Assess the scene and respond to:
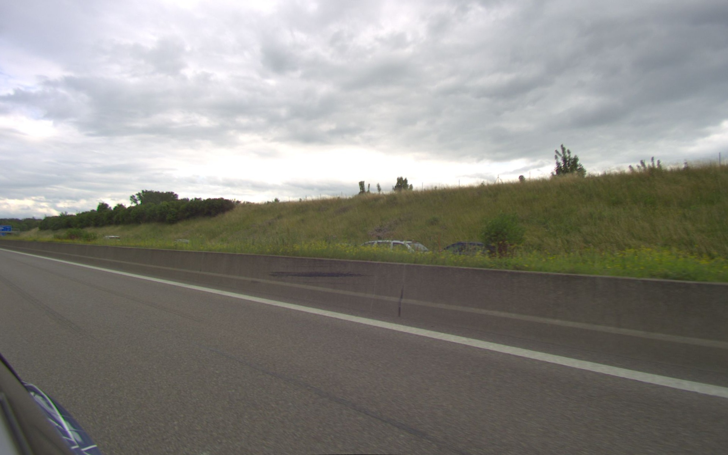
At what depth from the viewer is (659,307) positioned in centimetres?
436

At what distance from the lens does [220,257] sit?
1091cm

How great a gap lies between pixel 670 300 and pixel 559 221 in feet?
111

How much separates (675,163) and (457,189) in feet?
70.4

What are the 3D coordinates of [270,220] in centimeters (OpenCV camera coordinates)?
(-1590, -93, 6817)

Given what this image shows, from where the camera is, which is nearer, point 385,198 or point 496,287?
point 496,287

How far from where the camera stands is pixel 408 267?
666 cm

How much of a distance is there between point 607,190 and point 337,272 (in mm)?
37052

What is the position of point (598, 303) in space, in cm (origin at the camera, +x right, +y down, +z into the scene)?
(300, 94, 473)

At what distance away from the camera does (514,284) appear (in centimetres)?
543

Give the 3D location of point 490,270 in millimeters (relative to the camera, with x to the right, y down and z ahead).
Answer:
(2001, 655, 5747)

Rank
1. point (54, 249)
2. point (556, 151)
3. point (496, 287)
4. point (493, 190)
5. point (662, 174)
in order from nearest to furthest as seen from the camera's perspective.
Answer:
point (496, 287) → point (54, 249) → point (662, 174) → point (493, 190) → point (556, 151)

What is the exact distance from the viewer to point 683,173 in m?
33.5

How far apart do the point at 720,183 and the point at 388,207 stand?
111 ft

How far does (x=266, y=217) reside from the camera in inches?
2854

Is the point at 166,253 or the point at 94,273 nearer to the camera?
the point at 166,253

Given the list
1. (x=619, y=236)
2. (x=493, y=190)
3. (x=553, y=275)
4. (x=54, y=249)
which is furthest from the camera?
(x=493, y=190)

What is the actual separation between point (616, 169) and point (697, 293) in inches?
1589

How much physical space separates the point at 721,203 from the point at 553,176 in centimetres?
2073

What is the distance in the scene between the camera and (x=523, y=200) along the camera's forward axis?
40225mm

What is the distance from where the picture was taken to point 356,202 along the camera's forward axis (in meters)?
59.7

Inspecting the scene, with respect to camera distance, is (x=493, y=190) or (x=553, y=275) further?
(x=493, y=190)

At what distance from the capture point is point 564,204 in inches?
1449
